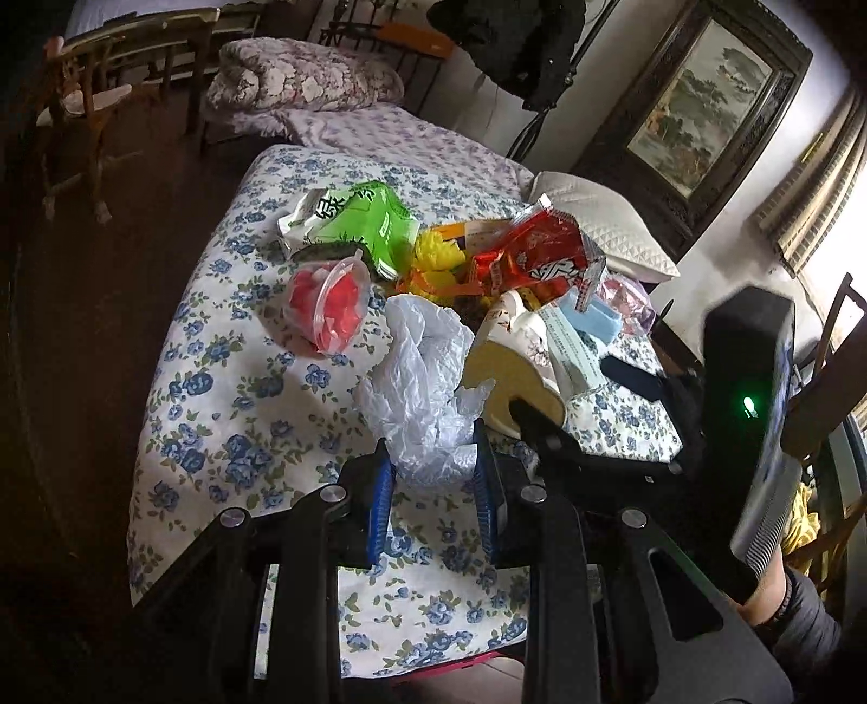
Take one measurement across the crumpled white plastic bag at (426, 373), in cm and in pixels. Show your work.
Actual size ≈ 6.4 cm
Edge pixels: (404, 477), (441, 307)
Apparent size = sqrt((441 - 404)^2 + (477 - 307)^2) = 174 px
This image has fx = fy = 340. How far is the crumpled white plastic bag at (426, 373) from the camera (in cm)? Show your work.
Depth = focal length * actual size / apparent size = 340 * 6.4 / 174 = 12.5 cm
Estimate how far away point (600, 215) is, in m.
0.71
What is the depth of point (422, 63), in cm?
130.0
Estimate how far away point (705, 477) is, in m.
0.09
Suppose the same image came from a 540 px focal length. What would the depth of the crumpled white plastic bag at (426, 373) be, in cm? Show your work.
Depth = focal length * actual size / apparent size = 540 * 6.4 / 174 = 19.9 cm
